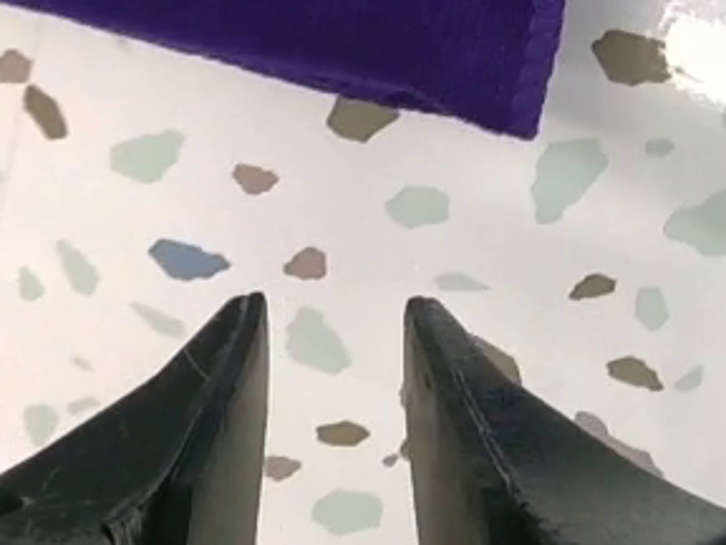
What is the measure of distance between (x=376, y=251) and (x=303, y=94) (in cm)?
4.1

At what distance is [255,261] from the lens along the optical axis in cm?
23.6

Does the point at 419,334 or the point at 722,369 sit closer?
the point at 419,334

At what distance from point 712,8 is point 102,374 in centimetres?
17.6

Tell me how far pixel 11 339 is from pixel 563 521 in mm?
224

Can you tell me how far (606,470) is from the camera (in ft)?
0.28

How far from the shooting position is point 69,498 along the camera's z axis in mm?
75

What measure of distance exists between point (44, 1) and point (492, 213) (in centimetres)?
10.6

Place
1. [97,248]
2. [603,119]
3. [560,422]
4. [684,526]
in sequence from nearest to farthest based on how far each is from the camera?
[684,526], [560,422], [603,119], [97,248]

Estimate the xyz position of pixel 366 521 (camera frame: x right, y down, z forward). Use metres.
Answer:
(0.001, 0.067, 0.275)

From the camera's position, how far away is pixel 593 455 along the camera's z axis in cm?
9.0

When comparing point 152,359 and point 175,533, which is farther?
point 152,359

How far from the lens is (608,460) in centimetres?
8.9

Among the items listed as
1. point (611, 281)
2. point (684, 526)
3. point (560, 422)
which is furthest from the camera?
point (611, 281)

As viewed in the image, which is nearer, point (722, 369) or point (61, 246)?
point (722, 369)

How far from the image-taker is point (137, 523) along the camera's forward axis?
69 mm

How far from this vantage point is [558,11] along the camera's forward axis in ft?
0.59

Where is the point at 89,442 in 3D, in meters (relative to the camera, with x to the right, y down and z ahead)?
(-0.025, 0.015, 0.090)

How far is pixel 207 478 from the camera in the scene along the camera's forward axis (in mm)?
89

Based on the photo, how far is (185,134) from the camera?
22.1 cm

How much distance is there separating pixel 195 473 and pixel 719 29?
0.14 metres

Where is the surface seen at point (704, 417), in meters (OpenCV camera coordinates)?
(0.079, 0.033, 0.234)

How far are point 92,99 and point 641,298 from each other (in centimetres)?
13.0
